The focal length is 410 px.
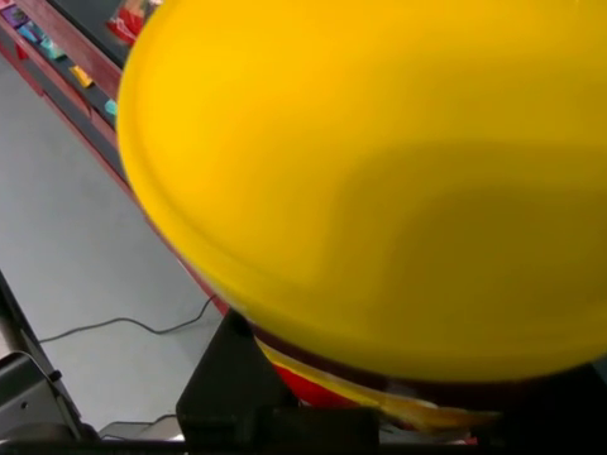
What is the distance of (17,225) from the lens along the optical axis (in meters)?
1.537

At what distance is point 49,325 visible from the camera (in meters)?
1.344

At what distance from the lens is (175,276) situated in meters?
1.350

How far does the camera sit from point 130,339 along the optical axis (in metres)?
1.278

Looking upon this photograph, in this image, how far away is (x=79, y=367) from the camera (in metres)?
1.268

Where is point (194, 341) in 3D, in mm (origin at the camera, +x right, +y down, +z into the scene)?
(-311, 330, 1236)

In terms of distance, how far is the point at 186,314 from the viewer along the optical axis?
128.1 centimetres

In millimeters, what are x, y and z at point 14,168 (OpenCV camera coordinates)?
(-1069, -219, 1661)

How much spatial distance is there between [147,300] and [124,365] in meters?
0.195

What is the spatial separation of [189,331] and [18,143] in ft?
3.605

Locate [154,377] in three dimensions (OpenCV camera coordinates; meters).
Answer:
(-0.412, 0.421, 1.213)

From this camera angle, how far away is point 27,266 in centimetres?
145.4

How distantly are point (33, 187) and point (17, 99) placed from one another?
1.642 feet

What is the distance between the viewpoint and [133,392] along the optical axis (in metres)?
1.203

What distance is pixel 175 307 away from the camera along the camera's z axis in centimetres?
129.8

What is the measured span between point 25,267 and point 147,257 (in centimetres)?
40.5

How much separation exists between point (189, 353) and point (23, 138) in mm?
1157
